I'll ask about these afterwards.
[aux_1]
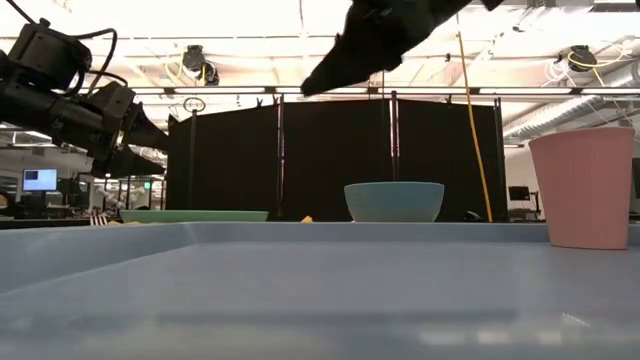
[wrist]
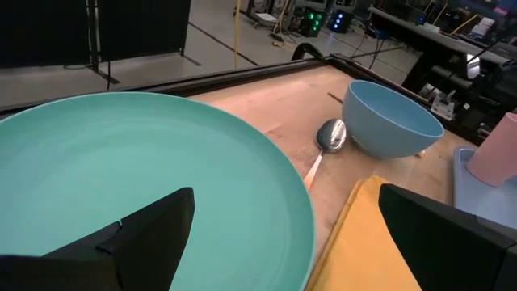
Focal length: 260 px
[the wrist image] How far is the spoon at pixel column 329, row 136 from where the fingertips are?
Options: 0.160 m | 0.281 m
0.281 m
